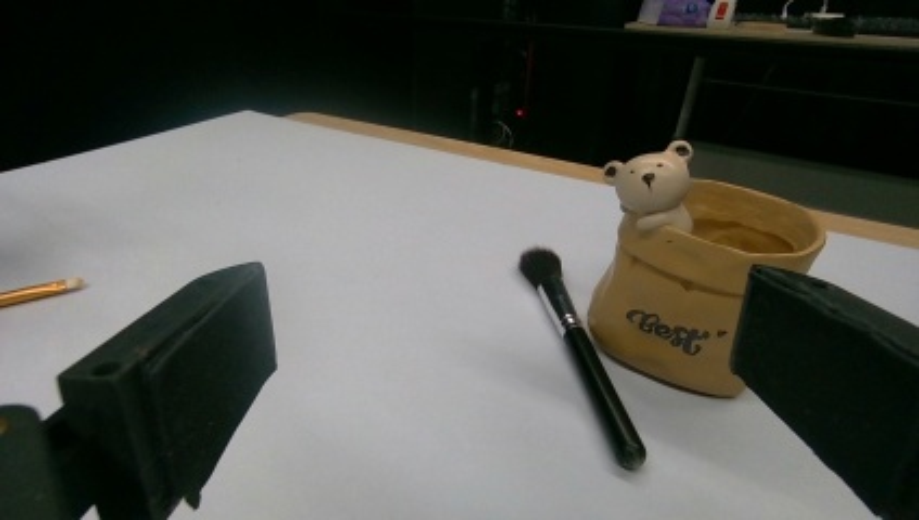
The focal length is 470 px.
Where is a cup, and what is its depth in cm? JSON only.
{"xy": [701, 289], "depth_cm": 18.7}
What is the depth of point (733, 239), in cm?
23.1
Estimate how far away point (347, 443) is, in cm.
19.5
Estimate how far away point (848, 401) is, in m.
0.067
